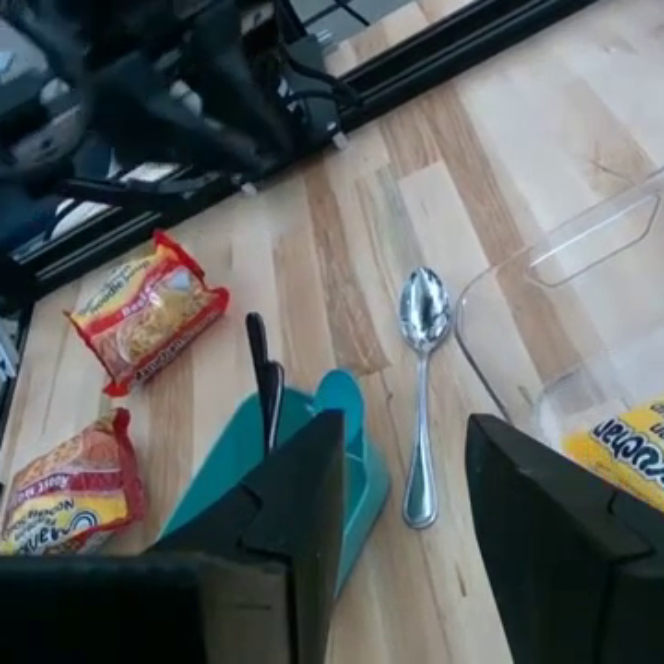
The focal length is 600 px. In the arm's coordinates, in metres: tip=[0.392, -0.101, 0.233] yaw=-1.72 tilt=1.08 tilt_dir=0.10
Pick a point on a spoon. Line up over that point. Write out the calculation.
Spoon: at (421, 399)
Where the gripper would land: (590, 658)
Error right in the picture ≈ -0.070 m
Error up in the picture ≈ 0.159 m
Picture right, in the arm's axes = (cos(yaw), sin(yaw)) = (cos(-1.72), sin(-1.72)) = (-0.149, -0.989)
Picture up, in the arm's axes = (-sin(yaw), cos(yaw)) = (0.989, -0.149)
Move = error right × picture right + error up × picture up = -0.070 × (-0.149, -0.989) + 0.159 × (0.989, -0.149) = (0.168, 0.046) m
New position = tip + move = (0.392, -0.101) + (0.168, 0.046) = (0.560, -0.055) m
Length of the move = √(0.168² + 0.046²) = 0.174 m
Already lined up (within 0.02 m)? 0.174 ≥ 0.02, so no
